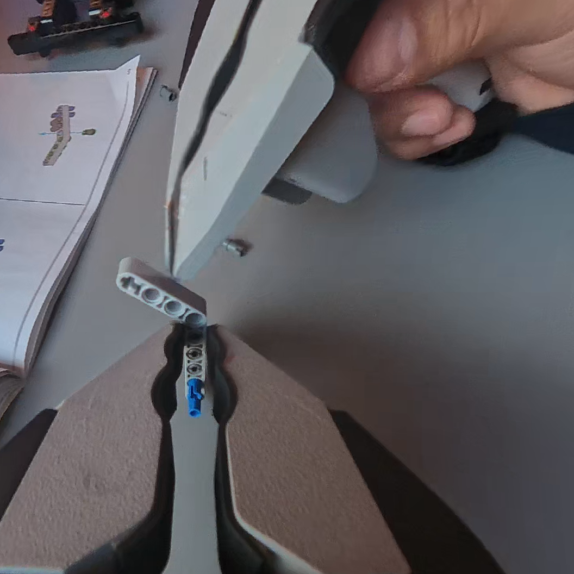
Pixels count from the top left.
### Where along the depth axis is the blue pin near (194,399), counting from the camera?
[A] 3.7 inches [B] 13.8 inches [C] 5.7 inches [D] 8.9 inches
C

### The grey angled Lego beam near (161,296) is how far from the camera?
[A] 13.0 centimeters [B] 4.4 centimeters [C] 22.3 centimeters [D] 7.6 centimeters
A

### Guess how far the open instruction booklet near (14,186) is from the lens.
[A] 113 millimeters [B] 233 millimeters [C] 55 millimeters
B

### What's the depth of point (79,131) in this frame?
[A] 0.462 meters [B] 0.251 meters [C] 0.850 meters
B

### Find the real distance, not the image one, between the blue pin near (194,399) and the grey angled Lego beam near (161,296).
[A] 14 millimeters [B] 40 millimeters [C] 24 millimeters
B

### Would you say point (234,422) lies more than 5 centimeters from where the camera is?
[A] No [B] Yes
B

